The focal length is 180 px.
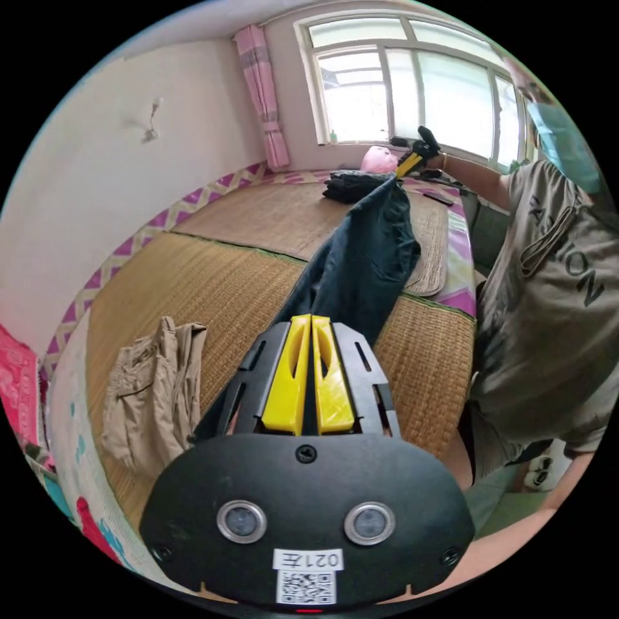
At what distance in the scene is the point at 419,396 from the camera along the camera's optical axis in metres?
0.355

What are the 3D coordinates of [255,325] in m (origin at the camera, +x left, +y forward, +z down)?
(0.173, 0.548, 0.031)

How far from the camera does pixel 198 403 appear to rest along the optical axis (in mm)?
407

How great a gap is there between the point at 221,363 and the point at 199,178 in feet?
8.121

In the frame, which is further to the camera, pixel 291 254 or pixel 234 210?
pixel 234 210

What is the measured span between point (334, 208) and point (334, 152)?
1630mm

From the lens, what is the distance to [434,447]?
27.9 cm

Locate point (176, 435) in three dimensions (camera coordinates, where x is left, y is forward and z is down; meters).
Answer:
(0.344, 0.327, 0.306)

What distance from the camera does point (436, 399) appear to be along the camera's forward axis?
0.340 meters

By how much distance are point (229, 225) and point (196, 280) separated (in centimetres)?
61.4

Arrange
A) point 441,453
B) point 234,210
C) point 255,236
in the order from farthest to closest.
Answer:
point 234,210
point 255,236
point 441,453

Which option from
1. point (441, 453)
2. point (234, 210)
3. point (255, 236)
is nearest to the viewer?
point (441, 453)

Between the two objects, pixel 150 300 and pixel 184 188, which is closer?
pixel 150 300

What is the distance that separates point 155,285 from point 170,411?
2.891 feet

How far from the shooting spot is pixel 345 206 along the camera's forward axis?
101.4cm

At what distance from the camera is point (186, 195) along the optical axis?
161.7 centimetres

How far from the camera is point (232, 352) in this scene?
502mm

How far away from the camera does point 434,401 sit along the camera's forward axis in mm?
339

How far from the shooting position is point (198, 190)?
1704mm

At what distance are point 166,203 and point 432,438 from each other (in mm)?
2787

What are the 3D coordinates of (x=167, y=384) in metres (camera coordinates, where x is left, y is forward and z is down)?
(0.388, 0.378, 0.185)

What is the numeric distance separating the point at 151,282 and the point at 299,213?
1.066 metres
